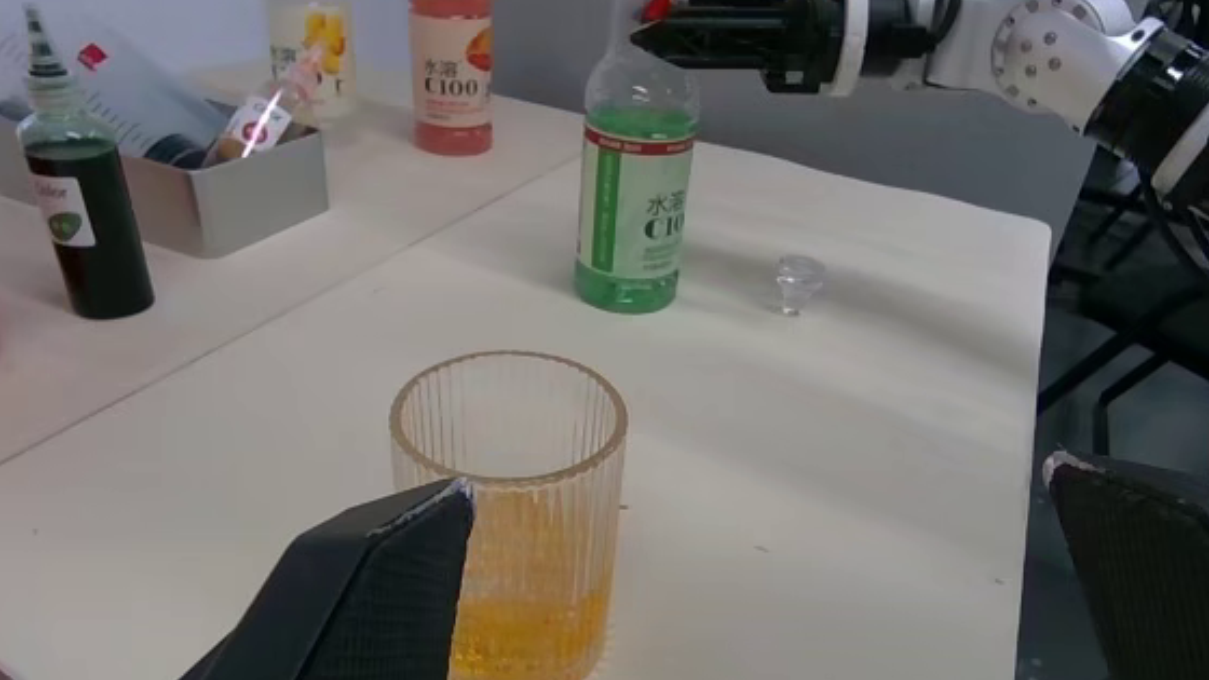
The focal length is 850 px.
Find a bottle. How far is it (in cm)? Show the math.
Location: (644, 102)
Edges: (586, 120), (696, 127)
Size in the image = sqrt((696 - 586)**2 + (127 - 120)**2) = 110 px
Physical size ~ 5.9 cm
Depth = focal length * physical size / size in the image = 850 * 5.9 / 110 = 45.6 cm
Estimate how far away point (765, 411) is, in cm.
43.3
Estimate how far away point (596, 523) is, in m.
0.246
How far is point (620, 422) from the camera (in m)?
0.250
